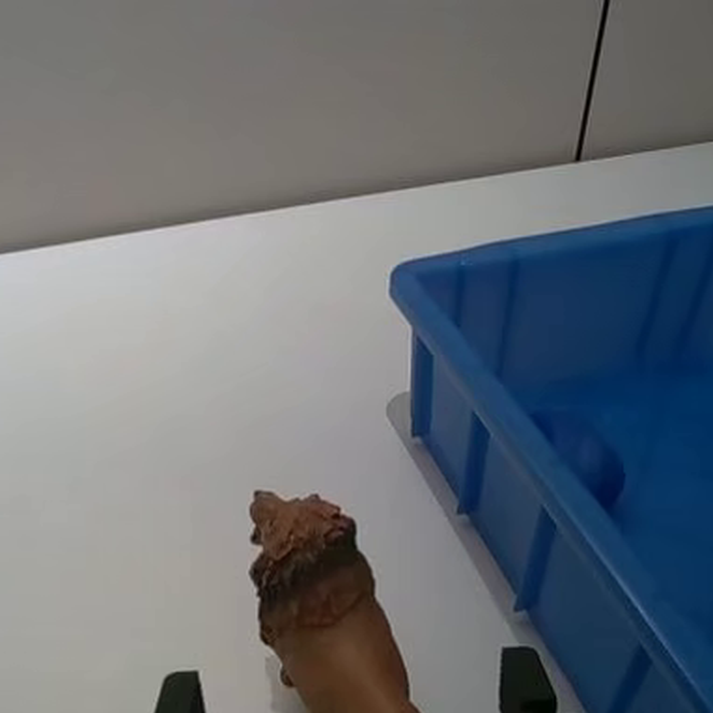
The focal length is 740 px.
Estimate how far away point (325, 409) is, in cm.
32.9
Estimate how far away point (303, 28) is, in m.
0.43
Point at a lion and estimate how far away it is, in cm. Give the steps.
Pixel: (338, 661)
Edges: (288, 687), (396, 645)
Apparent size = sqrt((396 - 288)^2 + (687 - 645)^2) = 116 px
Physical size ≈ 2.8 cm
Distance = focal length * physical size / apparent size = 740 * 2.8 / 116 = 17.9 cm
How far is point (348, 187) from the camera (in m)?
0.50
